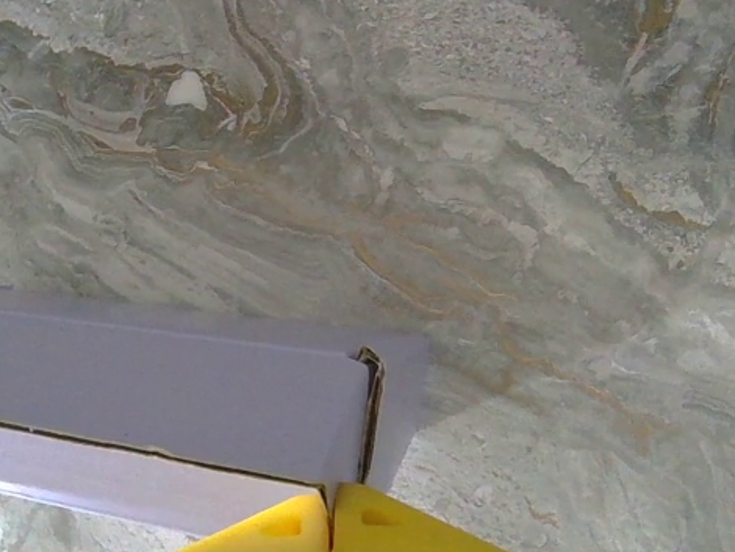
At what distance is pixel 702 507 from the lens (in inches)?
8.94

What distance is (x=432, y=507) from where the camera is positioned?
245 mm

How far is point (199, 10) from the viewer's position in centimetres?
28.6

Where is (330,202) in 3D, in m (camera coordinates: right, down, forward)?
(-0.016, -0.032, 0.265)

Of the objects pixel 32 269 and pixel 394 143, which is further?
pixel 32 269

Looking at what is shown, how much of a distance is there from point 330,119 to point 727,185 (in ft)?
0.516

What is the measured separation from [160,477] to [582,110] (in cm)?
21.5

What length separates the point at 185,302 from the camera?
273mm

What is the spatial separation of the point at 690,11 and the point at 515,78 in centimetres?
6.8

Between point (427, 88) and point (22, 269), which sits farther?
point (22, 269)

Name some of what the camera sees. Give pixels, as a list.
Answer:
- box (135,371)

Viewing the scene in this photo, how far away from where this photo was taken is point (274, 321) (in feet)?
0.856

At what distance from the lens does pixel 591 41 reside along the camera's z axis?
0.251 metres

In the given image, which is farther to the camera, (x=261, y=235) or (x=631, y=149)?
(x=261, y=235)

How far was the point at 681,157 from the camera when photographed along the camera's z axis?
0.241 meters

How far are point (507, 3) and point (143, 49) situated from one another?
0.169 meters

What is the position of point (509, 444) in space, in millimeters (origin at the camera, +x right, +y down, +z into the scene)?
(55, 66, 242)

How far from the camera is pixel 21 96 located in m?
0.301
